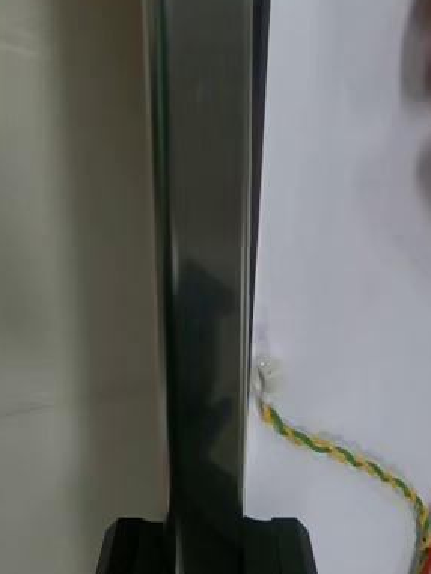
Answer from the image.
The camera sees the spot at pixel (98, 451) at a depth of 13.6 centimetres.
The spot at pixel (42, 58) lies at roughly 10.0 centimetres from the camera.
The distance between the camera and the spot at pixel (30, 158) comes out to 10.5 centimetres.
